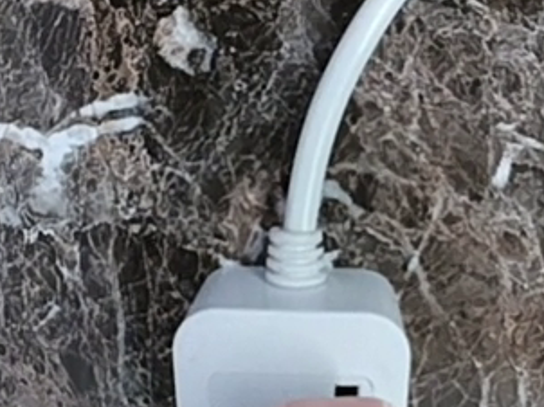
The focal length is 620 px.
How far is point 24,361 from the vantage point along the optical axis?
162mm

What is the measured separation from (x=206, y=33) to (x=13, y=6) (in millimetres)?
53

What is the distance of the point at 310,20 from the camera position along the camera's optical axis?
0.458ft

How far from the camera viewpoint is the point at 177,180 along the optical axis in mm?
149

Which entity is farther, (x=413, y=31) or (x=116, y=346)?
(x=116, y=346)

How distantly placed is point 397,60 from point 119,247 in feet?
0.268

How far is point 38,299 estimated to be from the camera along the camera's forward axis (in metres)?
0.158

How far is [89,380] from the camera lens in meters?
0.161

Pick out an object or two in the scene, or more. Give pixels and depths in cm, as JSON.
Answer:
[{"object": "white power strip", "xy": [289, 343], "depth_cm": 12.1}]

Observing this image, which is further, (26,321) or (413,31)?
(26,321)

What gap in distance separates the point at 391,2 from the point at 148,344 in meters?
0.103

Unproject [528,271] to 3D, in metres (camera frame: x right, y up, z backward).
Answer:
(0.063, -0.016, -0.144)

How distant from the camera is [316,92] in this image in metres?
0.132

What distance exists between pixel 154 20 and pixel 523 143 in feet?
0.305

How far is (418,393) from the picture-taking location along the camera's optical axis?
5.97 inches

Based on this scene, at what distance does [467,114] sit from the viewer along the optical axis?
13.9 cm

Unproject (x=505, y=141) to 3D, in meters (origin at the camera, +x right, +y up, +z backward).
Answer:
(0.055, 0.015, -0.139)
